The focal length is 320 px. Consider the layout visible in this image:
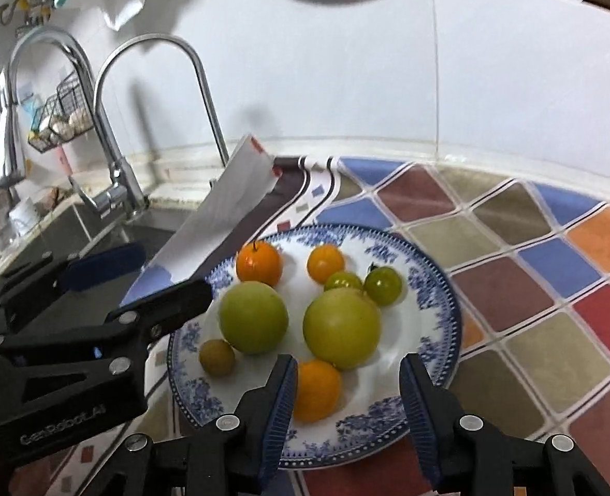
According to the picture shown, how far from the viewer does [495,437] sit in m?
0.060

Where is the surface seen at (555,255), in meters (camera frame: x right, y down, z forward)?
(0.235, 0.002, 0.234)

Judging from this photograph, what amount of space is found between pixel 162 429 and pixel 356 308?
6.31 inches

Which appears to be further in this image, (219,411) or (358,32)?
(358,32)

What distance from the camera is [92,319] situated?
13.22 inches

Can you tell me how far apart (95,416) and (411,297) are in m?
0.212

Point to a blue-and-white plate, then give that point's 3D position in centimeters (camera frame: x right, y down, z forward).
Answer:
[426,282], at (9.2, 2.6, 22.9)

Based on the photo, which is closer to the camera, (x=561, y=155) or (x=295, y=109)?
(x=561, y=155)

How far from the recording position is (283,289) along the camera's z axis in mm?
265

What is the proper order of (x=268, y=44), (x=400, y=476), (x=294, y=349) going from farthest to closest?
1. (x=268, y=44)
2. (x=294, y=349)
3. (x=400, y=476)

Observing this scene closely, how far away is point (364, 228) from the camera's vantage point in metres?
0.294

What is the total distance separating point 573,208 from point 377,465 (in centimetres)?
30.3

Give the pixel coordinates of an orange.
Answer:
(315, 388)

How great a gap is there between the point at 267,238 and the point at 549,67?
33.2cm

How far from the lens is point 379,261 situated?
0.263 meters

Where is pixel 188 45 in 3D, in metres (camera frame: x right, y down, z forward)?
(-0.128, -0.211, 0.269)

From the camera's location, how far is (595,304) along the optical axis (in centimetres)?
18.0

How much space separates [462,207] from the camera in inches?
12.21

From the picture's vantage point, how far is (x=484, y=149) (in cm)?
29.5
